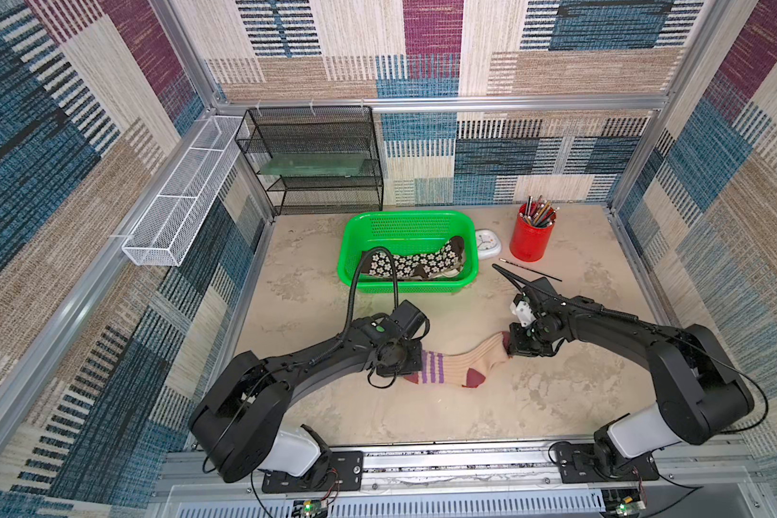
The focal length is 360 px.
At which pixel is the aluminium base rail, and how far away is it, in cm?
(564, 480), 73.3 cm
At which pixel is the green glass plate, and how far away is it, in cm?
(342, 163), 108.8 cm
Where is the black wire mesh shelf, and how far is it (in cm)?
(311, 157), 108.5 cm
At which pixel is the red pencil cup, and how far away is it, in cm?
(532, 228), 98.3 cm
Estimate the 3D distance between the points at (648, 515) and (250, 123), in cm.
124.7
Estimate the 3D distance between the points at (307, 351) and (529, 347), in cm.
49.2
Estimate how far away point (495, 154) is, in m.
1.117
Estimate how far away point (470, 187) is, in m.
1.214
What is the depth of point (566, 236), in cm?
114.3
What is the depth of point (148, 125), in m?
0.741
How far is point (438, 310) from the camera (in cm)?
102.5
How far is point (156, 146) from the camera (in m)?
0.763
